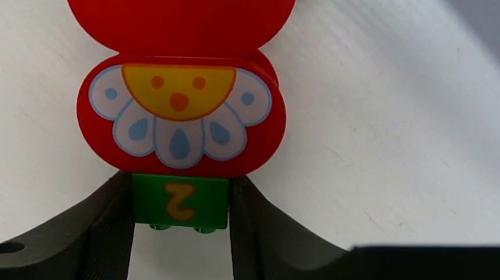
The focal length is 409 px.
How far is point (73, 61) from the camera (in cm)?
15.5
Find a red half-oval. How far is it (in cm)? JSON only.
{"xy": [179, 15], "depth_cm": 11.1}
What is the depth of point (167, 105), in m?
0.121
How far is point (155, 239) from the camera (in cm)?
17.9
